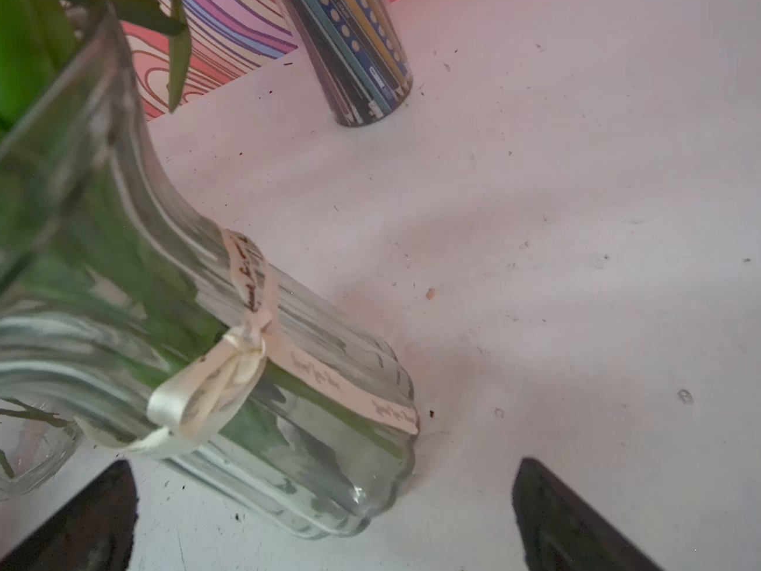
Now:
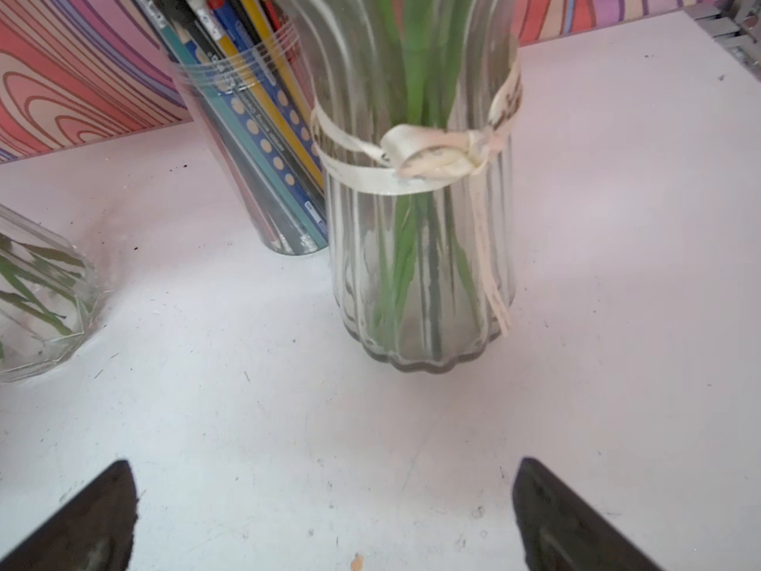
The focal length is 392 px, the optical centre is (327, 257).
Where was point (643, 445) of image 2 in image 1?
[664, 171]
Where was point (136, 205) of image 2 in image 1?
[236, 126]
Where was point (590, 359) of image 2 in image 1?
[619, 127]
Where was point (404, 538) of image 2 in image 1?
[465, 270]
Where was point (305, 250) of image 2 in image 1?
[373, 117]
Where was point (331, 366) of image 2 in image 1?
[400, 185]
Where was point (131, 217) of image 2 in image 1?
[234, 134]
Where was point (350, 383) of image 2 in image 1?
[416, 192]
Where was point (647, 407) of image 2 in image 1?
[670, 146]
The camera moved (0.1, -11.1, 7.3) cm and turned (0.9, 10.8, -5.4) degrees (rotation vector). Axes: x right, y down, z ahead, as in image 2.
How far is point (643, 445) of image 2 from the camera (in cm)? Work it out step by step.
In image 1: (664, 171)
Lens distortion: small, but non-square pixels can throw off triangulation
Depth by eye ≈ 19.0 cm
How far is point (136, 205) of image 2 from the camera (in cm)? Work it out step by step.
In image 1: (236, 126)
Lens distortion: small, but non-square pixels can throw off triangulation
Depth by eye ≈ 39.1 cm
